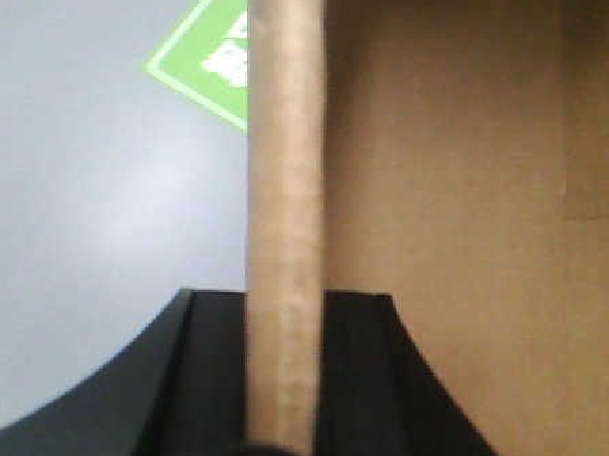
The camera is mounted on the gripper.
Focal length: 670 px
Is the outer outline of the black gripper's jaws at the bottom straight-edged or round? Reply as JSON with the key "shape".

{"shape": "straight-edged"}

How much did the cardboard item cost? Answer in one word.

Unknown

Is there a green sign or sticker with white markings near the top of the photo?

Yes, there is a green one with white markings near the top.

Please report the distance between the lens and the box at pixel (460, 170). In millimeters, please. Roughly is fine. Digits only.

306

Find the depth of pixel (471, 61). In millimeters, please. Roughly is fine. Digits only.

305

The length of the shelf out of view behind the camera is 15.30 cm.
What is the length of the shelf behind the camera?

15.30 cm

